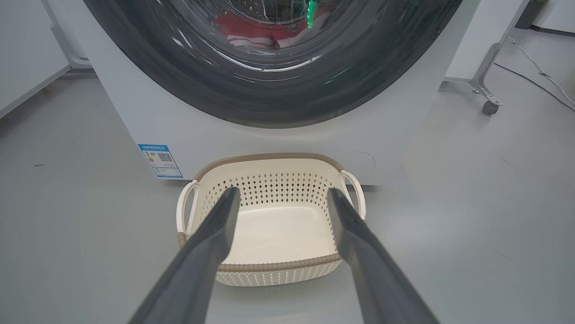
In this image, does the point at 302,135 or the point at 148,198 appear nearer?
the point at 302,135

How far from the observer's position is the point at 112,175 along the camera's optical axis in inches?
23.07

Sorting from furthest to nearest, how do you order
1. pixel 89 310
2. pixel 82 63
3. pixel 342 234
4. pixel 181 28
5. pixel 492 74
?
pixel 492 74, pixel 82 63, pixel 89 310, pixel 181 28, pixel 342 234

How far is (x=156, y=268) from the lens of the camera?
1.388 feet

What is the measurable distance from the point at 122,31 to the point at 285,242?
0.44m

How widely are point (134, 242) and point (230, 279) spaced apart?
0.948 ft

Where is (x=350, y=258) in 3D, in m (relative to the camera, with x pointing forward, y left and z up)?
(0.076, -0.022, -0.029)

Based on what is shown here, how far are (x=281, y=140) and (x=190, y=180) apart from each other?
0.30 meters

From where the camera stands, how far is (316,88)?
326mm

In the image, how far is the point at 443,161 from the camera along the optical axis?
2.215 ft

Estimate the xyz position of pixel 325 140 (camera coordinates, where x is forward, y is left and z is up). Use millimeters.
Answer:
(443, -74, 66)

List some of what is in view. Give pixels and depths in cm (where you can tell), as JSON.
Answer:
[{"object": "blue label", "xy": [161, 160], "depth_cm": 50.0}, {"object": "washing machine", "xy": [134, 113], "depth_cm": 41.2}, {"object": "caster", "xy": [490, 108], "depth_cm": 87.7}, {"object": "cream basket", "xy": [278, 266], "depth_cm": 29.4}, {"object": "floor cable", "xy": [547, 76]}]

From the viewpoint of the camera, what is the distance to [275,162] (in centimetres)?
44.6

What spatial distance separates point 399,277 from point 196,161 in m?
0.50

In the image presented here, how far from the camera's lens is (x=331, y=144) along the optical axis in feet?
1.48

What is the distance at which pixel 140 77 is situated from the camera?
361 mm

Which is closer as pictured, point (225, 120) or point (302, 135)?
point (225, 120)

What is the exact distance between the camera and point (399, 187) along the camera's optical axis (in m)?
0.59
